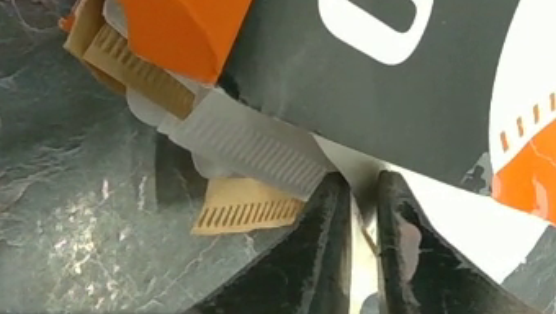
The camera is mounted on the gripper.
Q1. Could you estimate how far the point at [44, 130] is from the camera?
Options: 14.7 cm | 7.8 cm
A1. 14.7 cm

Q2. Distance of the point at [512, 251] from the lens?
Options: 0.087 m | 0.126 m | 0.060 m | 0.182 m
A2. 0.182 m

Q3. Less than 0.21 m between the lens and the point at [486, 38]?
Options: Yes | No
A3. Yes

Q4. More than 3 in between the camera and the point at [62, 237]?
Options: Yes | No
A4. Yes

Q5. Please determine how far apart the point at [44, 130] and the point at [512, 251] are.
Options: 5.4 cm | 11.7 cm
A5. 11.7 cm

